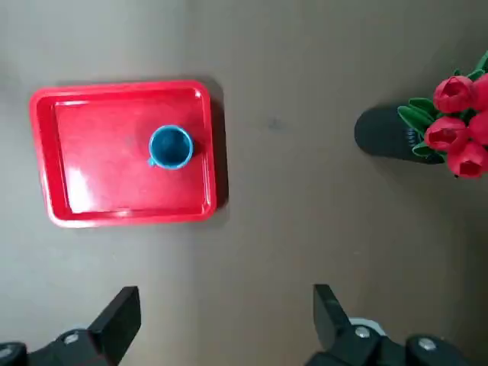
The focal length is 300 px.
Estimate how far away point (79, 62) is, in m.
0.55
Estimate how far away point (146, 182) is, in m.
0.59
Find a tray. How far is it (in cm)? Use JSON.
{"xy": [92, 130], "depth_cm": 57.2}
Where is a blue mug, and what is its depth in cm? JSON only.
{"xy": [170, 142], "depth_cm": 56.6}
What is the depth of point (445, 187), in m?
0.60
